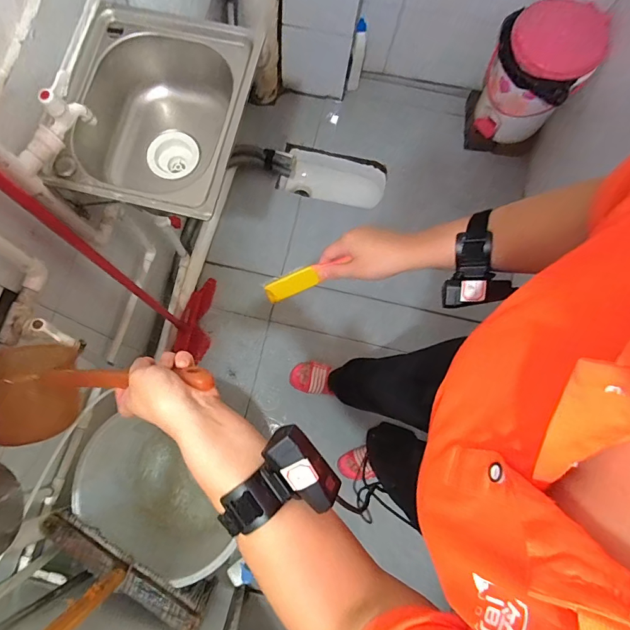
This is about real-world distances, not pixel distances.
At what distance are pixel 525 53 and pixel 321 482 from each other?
4.713 ft

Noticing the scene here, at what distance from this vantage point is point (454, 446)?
0.936 feet

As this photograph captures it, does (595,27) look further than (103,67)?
Yes

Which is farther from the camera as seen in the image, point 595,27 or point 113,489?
point 595,27

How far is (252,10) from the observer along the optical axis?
4.254ft

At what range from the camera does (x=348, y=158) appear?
5.366 ft

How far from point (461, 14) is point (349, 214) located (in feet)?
2.319

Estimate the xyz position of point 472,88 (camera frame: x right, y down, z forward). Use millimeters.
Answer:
(600, -874, 1715)

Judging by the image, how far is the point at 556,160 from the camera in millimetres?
1548

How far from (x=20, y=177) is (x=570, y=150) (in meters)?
1.615

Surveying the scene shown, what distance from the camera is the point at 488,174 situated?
166.2 centimetres

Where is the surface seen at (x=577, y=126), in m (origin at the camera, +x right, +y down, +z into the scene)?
(0.824, -0.590, 1.422)

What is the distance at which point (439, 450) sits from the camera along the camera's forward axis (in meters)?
0.300

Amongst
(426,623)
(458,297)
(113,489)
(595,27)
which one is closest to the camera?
(426,623)

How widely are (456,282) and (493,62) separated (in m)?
1.259

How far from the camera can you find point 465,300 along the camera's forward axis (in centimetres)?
48.6

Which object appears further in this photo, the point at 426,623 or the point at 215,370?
the point at 215,370

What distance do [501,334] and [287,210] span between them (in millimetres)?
1390

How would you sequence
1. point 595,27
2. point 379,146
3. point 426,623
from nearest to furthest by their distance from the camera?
point 426,623 → point 595,27 → point 379,146

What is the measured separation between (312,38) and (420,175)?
0.619 metres

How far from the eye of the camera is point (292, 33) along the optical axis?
1.432 metres

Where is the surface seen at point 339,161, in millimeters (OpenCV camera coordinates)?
(87, -591, 1645)

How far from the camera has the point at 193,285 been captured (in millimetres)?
1390
